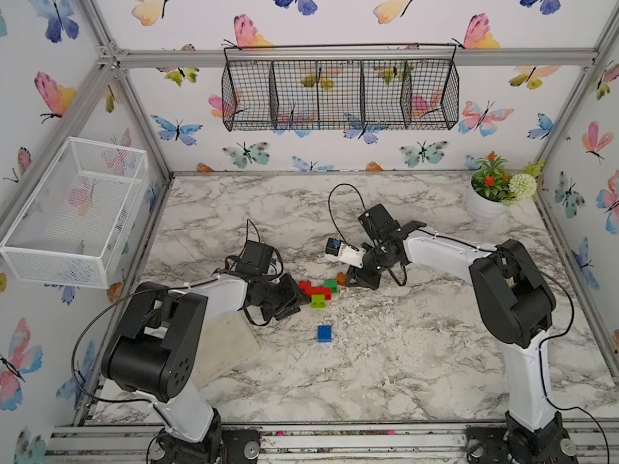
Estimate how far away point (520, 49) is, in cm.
95.8
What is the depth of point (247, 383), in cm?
83.9
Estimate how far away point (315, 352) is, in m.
0.88
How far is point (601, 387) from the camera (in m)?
0.83
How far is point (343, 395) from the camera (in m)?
0.83
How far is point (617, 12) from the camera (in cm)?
87.2
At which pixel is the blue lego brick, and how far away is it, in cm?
(325, 332), 89.0 cm
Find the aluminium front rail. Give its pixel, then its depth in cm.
(67, 452), 76.4 cm
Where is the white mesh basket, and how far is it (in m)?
(82, 213), 0.885 m
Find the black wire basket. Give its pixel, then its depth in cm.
(289, 85), 99.2 cm
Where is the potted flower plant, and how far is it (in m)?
(491, 191), 1.007 m
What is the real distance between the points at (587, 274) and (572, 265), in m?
0.05
